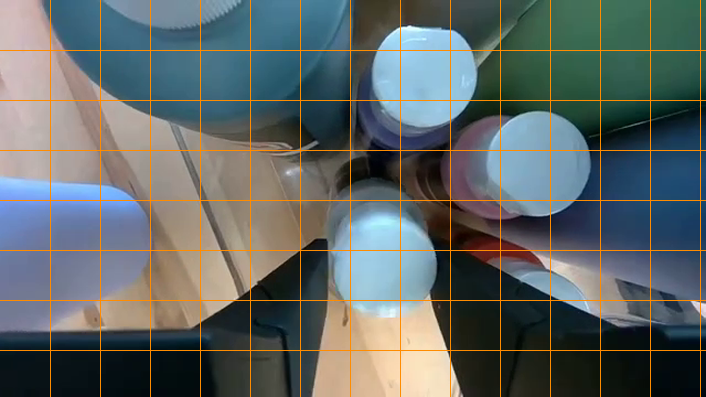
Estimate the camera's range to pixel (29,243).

Depth: 11.9 cm.

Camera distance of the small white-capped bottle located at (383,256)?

I'd estimate 9.2 cm.

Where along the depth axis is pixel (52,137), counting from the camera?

Approximately 19.5 cm.

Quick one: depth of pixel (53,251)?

Somewhere near 12.9 cm.

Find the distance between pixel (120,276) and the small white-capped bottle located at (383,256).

About 15.1 cm apart.

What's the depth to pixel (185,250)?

I'd say 19.7 cm.

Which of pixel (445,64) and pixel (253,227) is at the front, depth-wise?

Closer: pixel (445,64)

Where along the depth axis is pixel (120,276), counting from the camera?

Around 17.6 cm.

